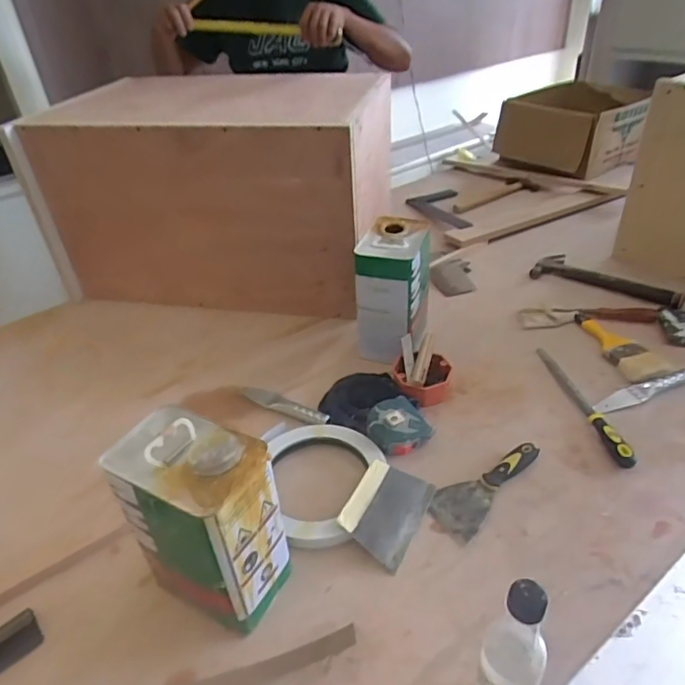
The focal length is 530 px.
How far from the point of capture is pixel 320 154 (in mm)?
942

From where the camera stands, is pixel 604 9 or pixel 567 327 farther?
pixel 604 9

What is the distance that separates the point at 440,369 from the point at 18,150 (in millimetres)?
960

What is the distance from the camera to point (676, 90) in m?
1.049

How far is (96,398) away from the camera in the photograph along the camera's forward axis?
97.9cm

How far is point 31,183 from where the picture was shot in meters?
1.139

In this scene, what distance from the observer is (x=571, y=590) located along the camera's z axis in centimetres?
64.5

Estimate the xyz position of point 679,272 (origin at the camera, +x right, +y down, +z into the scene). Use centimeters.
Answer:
(74.9, -15.6, 117.9)

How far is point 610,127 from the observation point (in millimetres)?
1596

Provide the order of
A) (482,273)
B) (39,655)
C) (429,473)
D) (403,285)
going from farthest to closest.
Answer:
1. (482,273)
2. (403,285)
3. (429,473)
4. (39,655)

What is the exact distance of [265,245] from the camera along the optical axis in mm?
1087

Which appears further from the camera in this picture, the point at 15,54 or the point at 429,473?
the point at 15,54

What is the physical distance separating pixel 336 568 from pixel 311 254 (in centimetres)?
62.1

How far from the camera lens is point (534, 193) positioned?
5.243ft

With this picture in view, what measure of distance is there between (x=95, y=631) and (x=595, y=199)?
155.7cm

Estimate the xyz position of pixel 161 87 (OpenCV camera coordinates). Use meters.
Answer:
(-0.424, -0.599, 1.258)

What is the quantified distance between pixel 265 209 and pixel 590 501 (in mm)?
748

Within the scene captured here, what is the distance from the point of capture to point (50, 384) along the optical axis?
98.3 centimetres

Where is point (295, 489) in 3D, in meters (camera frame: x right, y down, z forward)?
(-0.068, 0.217, 0.780)

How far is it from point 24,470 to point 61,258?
0.553 meters

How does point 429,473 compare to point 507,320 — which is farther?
point 507,320

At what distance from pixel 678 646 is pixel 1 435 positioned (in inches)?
62.43

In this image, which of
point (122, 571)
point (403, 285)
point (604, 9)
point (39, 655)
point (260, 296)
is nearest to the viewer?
point (39, 655)
